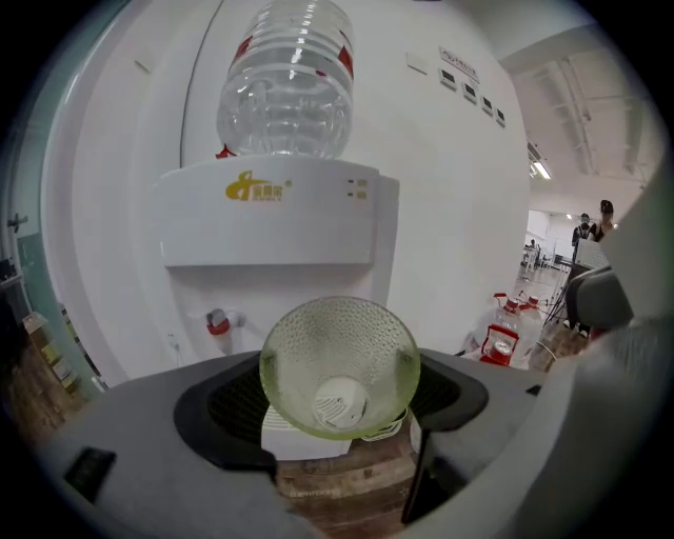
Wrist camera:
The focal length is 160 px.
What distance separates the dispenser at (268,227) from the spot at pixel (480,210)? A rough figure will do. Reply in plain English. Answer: Best guess: 824 mm.
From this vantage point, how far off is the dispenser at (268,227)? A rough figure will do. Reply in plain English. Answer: Around 142 mm.
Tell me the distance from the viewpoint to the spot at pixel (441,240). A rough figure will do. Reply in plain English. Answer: 528 mm from the camera.
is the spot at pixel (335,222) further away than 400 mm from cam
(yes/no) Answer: No
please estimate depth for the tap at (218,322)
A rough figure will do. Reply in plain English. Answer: The depth is 147 mm.
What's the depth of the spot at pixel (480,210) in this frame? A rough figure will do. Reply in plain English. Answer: Around 531 mm.
